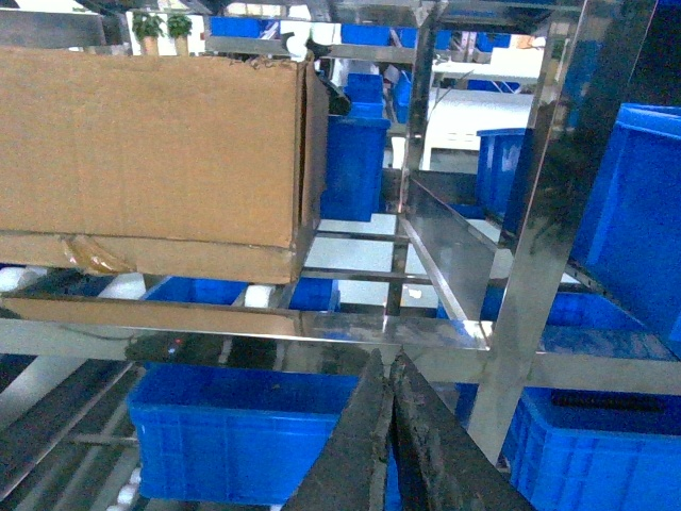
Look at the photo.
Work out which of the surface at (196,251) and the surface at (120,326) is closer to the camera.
surface at (120,326)
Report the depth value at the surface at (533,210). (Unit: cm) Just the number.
28.2
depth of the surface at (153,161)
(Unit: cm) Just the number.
36.0
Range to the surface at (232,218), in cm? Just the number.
37.9
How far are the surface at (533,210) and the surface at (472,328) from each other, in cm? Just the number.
11.6
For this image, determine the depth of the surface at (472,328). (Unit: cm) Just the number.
35.5
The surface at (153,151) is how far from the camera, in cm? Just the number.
35.7
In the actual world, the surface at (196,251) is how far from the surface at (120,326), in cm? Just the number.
9.1
